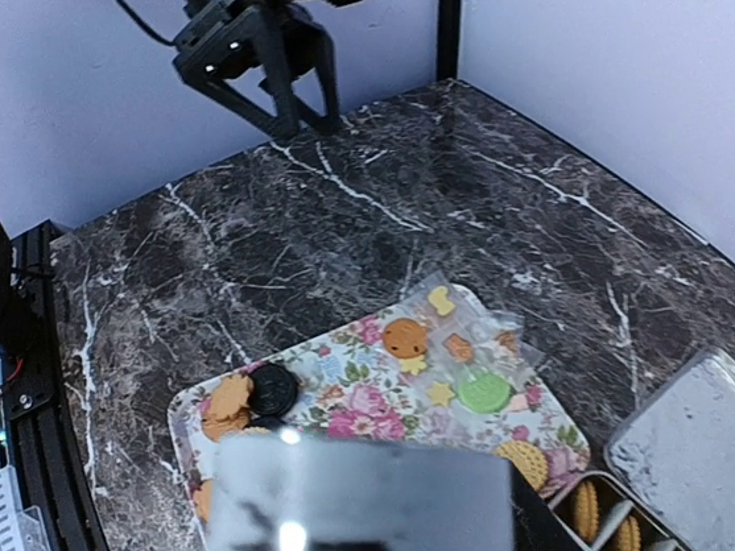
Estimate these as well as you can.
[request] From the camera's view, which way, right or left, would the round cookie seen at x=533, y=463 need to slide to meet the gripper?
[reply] left
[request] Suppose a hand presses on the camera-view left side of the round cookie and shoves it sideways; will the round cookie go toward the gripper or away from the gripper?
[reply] away from the gripper
